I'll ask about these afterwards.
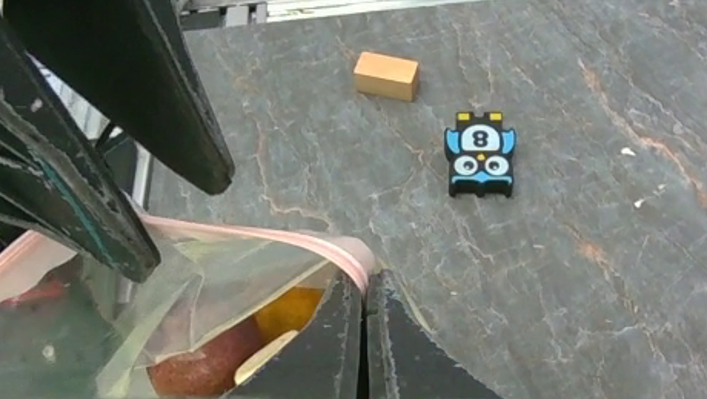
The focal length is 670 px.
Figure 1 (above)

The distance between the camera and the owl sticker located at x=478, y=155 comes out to 19.8 inches.
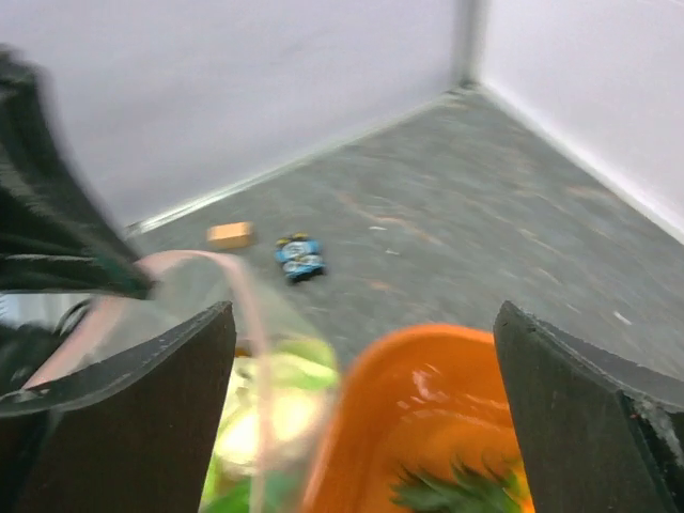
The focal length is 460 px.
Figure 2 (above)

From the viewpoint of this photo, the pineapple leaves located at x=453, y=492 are 14.6 inches away.
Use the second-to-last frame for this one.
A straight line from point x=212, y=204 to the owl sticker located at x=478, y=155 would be 8.3 inches long.
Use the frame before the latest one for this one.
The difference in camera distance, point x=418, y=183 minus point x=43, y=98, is 15.0 inches.
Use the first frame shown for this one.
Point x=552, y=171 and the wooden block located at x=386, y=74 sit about 6.1 inches from each other.
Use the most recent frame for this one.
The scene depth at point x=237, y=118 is 28.8 inches.
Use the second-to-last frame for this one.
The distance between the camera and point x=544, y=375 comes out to 16.9 inches.
